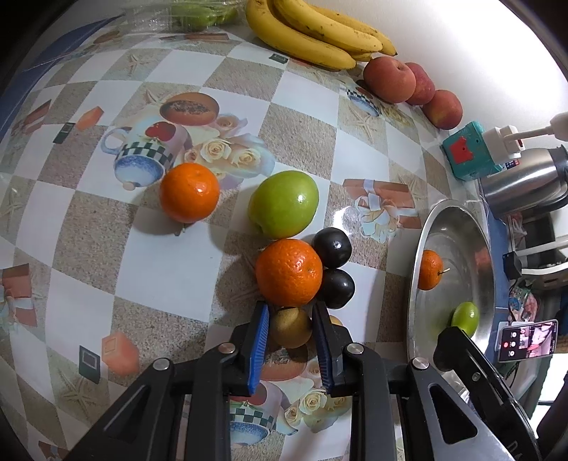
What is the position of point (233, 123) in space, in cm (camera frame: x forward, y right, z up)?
(15.2, -4.4, 10.2)

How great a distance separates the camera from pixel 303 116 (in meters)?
0.172

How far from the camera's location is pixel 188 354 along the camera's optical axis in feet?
0.382

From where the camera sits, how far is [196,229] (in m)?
0.132

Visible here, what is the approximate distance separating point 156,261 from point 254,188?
83 mm

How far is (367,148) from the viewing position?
0.193m

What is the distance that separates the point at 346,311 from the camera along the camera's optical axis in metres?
0.158

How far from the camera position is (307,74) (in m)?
0.188

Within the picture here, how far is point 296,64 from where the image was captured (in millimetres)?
188

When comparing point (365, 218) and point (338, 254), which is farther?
point (365, 218)

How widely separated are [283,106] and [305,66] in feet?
0.320

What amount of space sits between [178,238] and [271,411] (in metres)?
0.137

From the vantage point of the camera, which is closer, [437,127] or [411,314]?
[411,314]

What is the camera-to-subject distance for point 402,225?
0.632ft

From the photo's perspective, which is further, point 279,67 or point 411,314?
point 279,67

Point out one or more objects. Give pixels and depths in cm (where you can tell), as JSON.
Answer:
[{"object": "orange", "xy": [289, 272], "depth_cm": 11.3}, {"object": "green apple", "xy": [283, 203], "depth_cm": 11.8}, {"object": "phone", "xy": [526, 339]}, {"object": "small brown round fruit", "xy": [290, 328], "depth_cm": 11.8}]

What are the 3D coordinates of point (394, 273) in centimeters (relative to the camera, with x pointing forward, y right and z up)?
(18.0, 9.7, -2.2)

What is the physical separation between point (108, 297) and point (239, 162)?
0.436 feet
